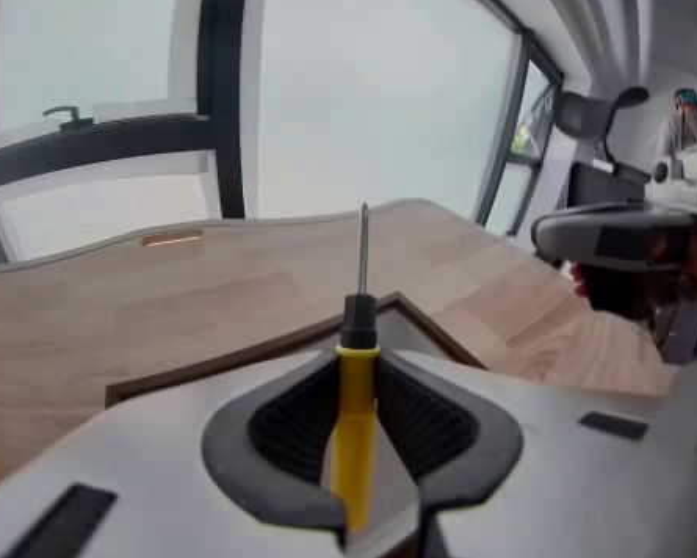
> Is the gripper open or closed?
The gripper is closed around a yellow-handled tool.
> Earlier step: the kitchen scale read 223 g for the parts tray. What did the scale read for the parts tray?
223 g
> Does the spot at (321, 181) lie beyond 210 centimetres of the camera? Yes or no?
No.
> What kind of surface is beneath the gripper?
A light wooden tabletop
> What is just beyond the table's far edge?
Large frosted windows with dark frames
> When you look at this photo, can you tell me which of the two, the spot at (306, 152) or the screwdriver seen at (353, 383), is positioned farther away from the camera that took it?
The spot at (306, 152).
